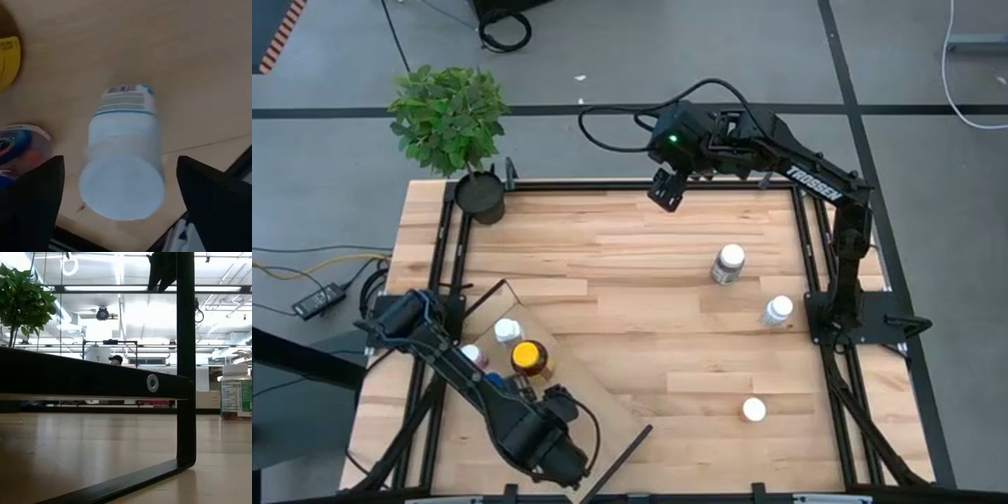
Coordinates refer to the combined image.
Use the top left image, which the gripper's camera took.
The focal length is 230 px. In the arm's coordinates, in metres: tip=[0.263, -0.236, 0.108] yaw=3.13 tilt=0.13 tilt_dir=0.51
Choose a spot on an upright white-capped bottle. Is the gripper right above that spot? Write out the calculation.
Upright white-capped bottle: at (122, 164)
Where the gripper would land: (123, 167)
Offset right in the picture ≈ 0.000 m
Offset up in the picture ≈ 0.009 m
Picture right, in the arm's axes = (cos(yaw), sin(yaw)) = (cos(3.13), sin(3.13)) = (-1.000, 0.012)
Picture up, in the arm's axes = (-sin(yaw), cos(yaw)) = (-0.012, -1.000)
Move = offset right * picture right + offset up * picture up = 0.000 * (-1.000, 0.012) + 0.009 * (-0.012, -1.000) = (0.000, -0.009) m
Goal = tip + move = (0.263, -0.236) + (0.000, -0.009) = (0.263, -0.245) m
Distance to move = sqrt(0.000^2 + (-0.009)^2) = 0.009 m
Lined up (within 0.02 m)? 0.009 < 0.02, so yes
